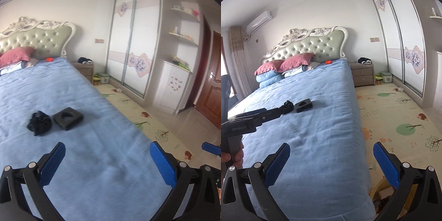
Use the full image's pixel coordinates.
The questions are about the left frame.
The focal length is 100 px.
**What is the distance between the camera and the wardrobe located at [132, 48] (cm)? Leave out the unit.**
144.5

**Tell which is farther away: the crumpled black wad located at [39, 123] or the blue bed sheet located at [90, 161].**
crumpled black wad

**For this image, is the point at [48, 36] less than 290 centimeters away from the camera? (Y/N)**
Y

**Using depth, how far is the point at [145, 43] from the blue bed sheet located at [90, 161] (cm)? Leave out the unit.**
157.5

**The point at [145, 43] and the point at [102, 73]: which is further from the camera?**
point at [102, 73]

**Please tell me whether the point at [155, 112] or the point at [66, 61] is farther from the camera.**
point at [155, 112]

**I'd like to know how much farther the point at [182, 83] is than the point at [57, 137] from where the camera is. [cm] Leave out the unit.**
97.0

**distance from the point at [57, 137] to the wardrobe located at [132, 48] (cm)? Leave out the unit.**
170.1

